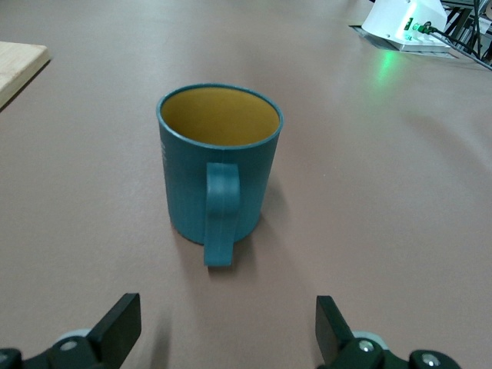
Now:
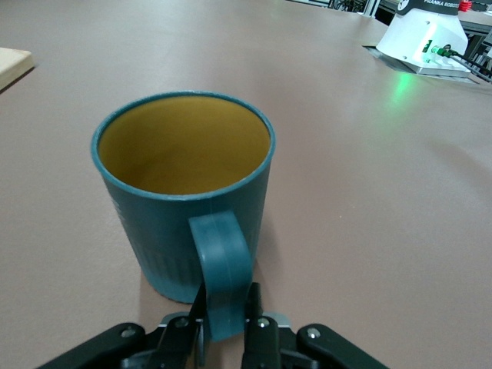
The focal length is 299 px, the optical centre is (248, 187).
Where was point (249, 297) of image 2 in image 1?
on the gripper
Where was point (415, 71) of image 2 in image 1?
[398, 48]
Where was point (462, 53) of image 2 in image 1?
[442, 29]
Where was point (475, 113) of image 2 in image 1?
[451, 85]
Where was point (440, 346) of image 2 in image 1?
[400, 261]
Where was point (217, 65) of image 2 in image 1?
[213, 51]
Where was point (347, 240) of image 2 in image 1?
[331, 191]
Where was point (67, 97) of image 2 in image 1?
[84, 85]
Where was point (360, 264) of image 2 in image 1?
[342, 208]
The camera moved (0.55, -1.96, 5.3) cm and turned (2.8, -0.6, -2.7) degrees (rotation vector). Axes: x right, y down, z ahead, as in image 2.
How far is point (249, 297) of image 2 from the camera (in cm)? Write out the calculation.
In image 1: it moves with the camera, so can't triangulate
Depth by eye ~ 14.2 cm
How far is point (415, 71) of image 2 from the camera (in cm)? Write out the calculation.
In image 1: (398, 48)
Lens distortion: small
With the camera's turn undone = (398, 48) rotated by (-2.8, 0.6, 2.7) degrees = (405, 72)
Shift in x = 405 - 415 = -10 px
Pixels from centre = 405 - 248 = 157 px
Depth = (focal length * move right - pixels from centre * move ahead) / shift = (299 * 0.55 - 157 * 5.3) / (-10) = (164.45 - 832.1) / (-10) = -667.65 / (-10) = 66.8 cm
